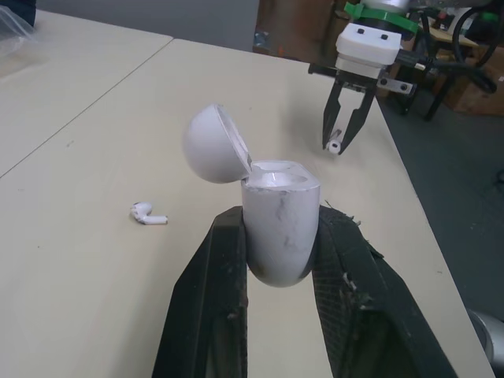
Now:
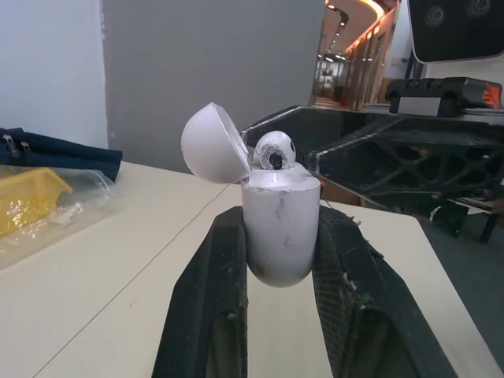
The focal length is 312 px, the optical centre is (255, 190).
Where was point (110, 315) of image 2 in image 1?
[44, 157]
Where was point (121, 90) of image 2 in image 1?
out of view
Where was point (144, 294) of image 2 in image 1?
[81, 138]
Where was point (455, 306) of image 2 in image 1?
[391, 149]
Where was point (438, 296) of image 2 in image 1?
[377, 141]
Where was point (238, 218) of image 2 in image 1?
on the gripper
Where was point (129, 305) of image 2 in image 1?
[64, 148]
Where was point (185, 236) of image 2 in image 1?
[124, 87]
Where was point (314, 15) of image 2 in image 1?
out of view
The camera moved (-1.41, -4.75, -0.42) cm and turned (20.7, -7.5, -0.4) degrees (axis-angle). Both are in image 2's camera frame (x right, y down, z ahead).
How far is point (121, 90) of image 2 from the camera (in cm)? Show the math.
In image 1: out of view, so can't triangulate
Estimated depth ≈ 79.7 cm
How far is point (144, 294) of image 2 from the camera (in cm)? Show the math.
In image 1: (81, 138)
Lens distortion: small
With the camera's turn undone = (81, 138) rotated by (-20.7, 7.5, 0.4) degrees = (131, 251)
Shift in y = 251 − 294 = -43 px
Pixels from centre = 251 − 190 = 61 px
Depth = (focal length × move down − pixels from centre × move ahead) / shift = (312 × (-4.75) − 61 × (-0.42)) / (-43) = (-1482 − (-25.62)) / (-43) = -1456.38 / (-43) = 33.9 cm
